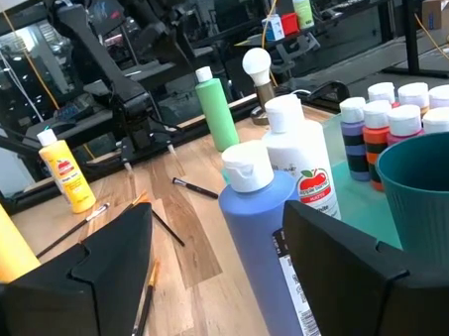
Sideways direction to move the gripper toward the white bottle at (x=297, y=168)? Right
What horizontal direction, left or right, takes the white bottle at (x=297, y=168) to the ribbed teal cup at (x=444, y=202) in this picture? Right
